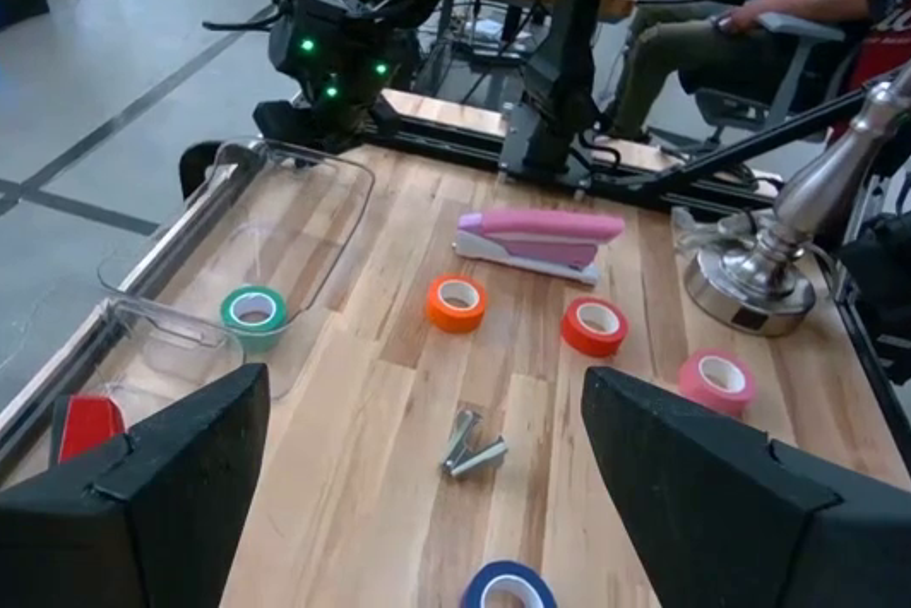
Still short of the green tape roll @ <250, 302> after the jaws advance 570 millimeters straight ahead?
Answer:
No
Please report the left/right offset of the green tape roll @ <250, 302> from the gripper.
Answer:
Left: 134 millimeters
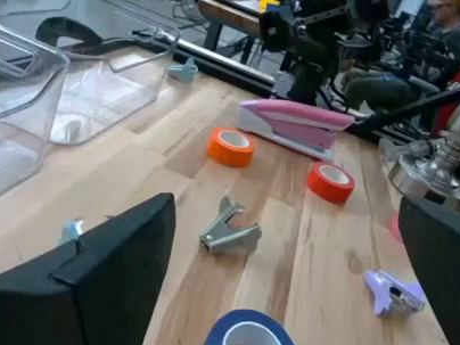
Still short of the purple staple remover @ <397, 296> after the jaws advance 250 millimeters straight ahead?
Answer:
No
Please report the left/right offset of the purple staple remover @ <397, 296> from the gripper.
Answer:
Right: 120 millimeters
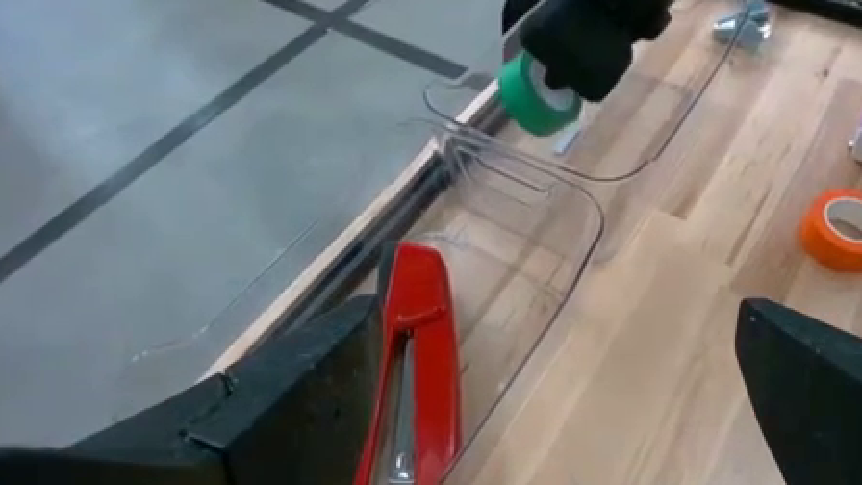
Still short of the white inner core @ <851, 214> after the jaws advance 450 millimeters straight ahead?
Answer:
No
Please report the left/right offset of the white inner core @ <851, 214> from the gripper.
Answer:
Right: 252 millimeters
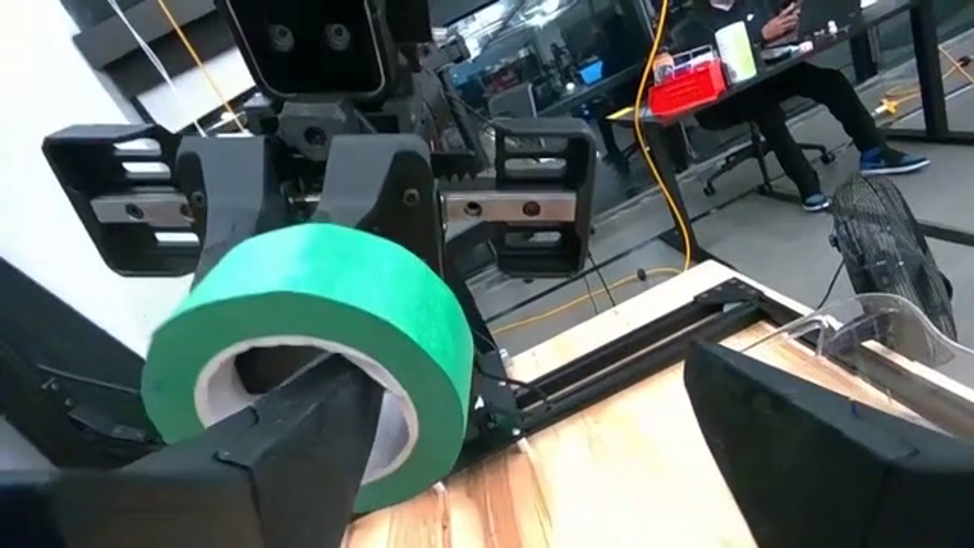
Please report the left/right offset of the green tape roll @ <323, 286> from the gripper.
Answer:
Left: 40 millimeters
